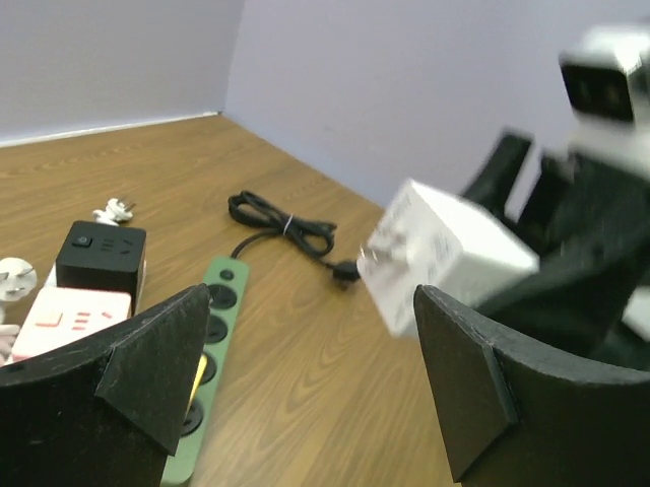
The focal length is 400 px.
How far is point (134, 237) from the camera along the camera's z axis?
0.349 meters

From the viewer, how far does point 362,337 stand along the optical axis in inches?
18.89

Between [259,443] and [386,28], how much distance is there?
67.0 cm

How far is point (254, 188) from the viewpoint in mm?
671

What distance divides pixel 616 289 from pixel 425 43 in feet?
1.987

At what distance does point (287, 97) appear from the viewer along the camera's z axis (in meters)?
0.819

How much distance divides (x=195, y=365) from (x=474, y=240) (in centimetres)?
13.0

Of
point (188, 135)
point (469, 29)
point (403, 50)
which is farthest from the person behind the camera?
point (188, 135)

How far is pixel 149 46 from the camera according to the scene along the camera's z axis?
25.84 inches

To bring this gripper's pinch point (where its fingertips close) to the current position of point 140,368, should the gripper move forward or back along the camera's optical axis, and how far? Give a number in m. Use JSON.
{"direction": "back", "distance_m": 0.054}

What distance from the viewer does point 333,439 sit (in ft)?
1.189

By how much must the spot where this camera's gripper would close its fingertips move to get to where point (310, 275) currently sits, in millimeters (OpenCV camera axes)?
(-18, 19, 389)

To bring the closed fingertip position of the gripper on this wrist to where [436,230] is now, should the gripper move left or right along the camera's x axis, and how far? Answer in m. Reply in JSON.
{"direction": "right", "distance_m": 0.057}

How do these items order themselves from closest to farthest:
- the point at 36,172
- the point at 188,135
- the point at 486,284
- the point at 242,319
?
the point at 486,284 < the point at 242,319 < the point at 36,172 < the point at 188,135

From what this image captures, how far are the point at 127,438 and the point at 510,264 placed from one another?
0.165 meters

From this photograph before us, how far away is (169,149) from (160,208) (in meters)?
0.181

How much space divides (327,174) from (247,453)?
61.1cm

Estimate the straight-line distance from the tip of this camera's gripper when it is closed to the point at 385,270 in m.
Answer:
0.069

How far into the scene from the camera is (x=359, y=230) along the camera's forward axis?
2.233 feet

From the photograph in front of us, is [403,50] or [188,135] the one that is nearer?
[403,50]

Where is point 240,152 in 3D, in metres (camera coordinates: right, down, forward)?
(-0.167, -0.184, 0.758)

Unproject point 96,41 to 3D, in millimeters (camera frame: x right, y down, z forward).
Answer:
(-340, -306, 578)

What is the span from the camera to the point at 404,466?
366mm

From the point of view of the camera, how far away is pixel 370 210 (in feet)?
2.477

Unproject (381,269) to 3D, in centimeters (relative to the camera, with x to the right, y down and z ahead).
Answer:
(2.8, 1.1, 21.1)

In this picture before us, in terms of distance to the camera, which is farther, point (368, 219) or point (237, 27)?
point (237, 27)

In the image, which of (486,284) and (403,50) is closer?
(486,284)
